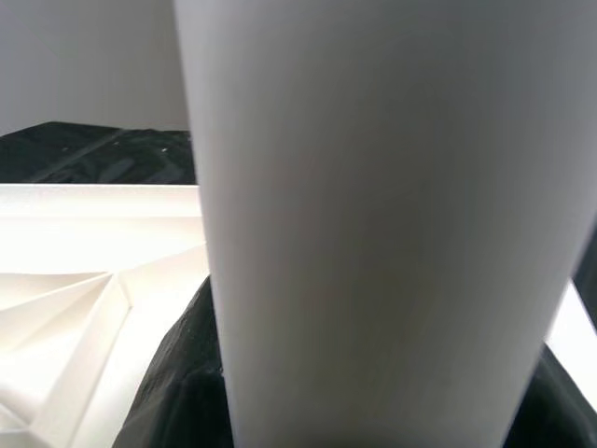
(1) The spot at pixel <67, 430> or the spot at pixel <470, 126>: which one is nearer the camera?
a: the spot at pixel <67, 430>
b: the spot at pixel <470, 126>
Solution: b
(2) Tell me if the spot at pixel <90, 399> is beyond 22 cm from the camera.
a: No
b: Yes
Solution: a
(3) How far are the spot at pixel <410, 59> and the spot at pixel <470, 126> from each other?
Solution: 1.0 cm
